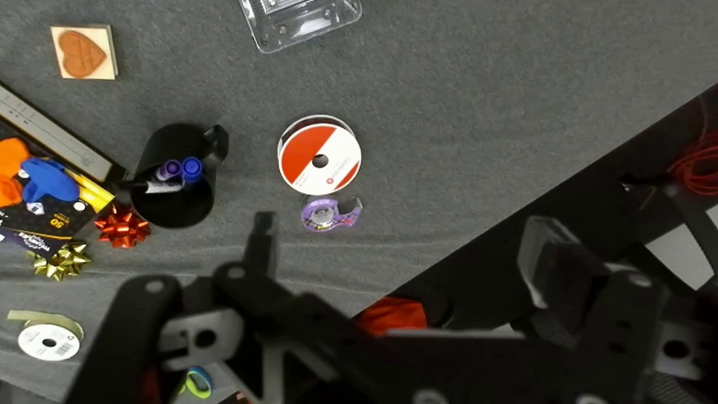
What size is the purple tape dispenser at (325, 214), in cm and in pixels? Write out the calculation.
Physical size ≈ 7.8 cm
Edges: (301, 214), (360, 214)
Size in the image = 360 − 301 = 59 px
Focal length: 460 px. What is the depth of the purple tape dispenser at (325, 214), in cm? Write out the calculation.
Distance from the camera = focal length × physical size ÷ size in the image = 460 × 7.8 ÷ 59 = 60.8 cm
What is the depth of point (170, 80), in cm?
49.7
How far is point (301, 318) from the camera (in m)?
0.090
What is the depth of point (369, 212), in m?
0.632
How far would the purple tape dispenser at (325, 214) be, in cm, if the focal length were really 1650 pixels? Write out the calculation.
Distance from the camera = focal length × physical size ÷ size in the image = 1650 × 7.8 ÷ 59 = 218.1 cm
